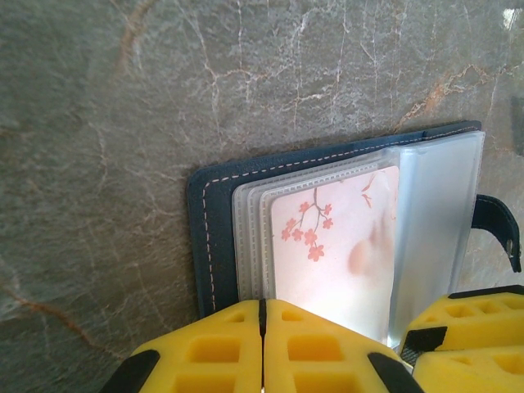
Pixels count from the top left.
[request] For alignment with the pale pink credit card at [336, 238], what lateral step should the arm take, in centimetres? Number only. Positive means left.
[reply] -2.3
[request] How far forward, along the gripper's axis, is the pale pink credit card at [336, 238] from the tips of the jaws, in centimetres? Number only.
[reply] 1.6
